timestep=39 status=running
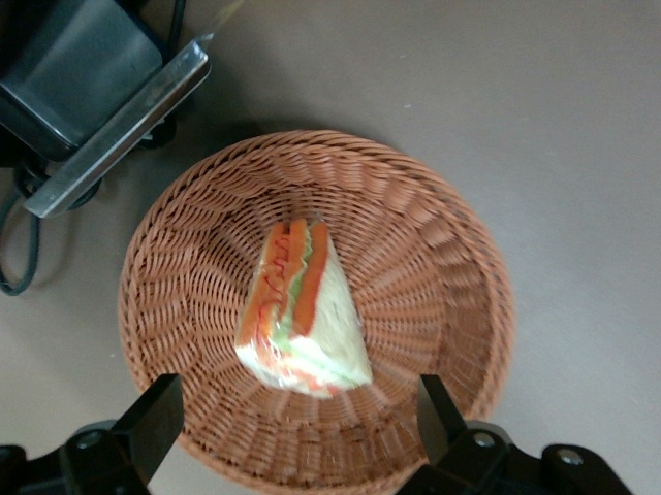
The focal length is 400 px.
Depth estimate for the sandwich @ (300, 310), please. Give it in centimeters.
22.4
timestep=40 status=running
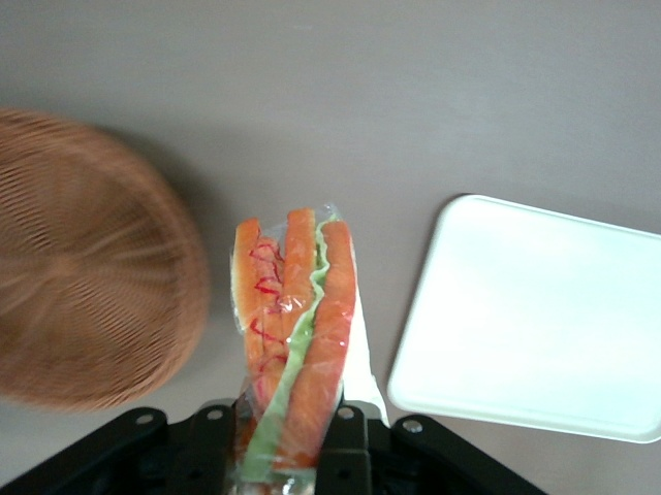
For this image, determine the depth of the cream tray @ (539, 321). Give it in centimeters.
45.9
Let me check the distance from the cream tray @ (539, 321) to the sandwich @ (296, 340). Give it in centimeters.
41.6
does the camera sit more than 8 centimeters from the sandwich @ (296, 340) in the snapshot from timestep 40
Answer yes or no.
Yes.
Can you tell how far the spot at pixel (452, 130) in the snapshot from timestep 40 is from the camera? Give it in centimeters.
38.8
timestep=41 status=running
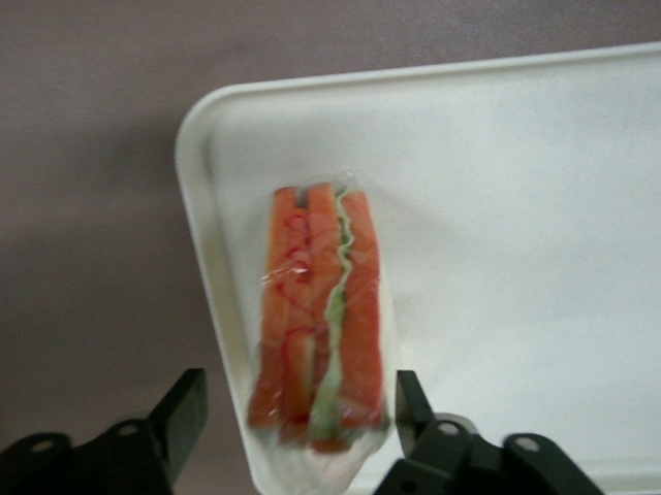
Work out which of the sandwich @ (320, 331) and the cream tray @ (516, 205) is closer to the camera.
sandwich
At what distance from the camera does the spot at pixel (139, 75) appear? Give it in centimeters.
18.2
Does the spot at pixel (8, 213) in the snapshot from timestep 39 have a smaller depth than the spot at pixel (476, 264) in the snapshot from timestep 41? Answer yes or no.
No.
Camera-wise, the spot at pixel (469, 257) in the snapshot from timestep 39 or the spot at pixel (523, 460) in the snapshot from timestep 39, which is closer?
spot at pixel (523, 460) in the snapshot from timestep 39
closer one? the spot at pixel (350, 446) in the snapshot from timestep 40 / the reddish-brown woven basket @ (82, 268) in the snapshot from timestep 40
spot at pixel (350, 446) in the snapshot from timestep 40
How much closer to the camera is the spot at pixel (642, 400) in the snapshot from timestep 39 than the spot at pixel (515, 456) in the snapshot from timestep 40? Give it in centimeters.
18.2
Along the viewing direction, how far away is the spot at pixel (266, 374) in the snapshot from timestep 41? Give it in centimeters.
13.0
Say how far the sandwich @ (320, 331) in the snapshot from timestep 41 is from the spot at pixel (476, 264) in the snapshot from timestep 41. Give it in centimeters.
11.2
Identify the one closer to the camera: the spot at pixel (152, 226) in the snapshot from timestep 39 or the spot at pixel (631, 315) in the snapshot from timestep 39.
spot at pixel (152, 226) in the snapshot from timestep 39
